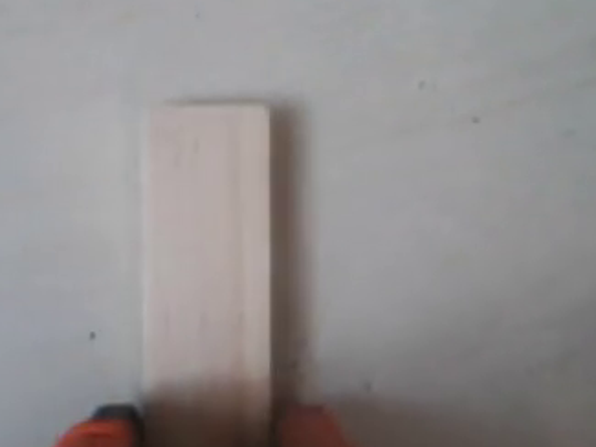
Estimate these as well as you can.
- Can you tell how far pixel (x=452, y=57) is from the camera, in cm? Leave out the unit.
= 13.2
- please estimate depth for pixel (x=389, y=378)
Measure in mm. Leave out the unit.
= 131
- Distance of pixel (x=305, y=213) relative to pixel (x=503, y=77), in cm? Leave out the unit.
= 3.4
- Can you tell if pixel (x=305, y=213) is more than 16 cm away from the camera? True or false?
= false
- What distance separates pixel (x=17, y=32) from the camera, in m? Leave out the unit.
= 0.126
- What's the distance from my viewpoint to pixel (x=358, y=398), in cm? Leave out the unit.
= 13.0
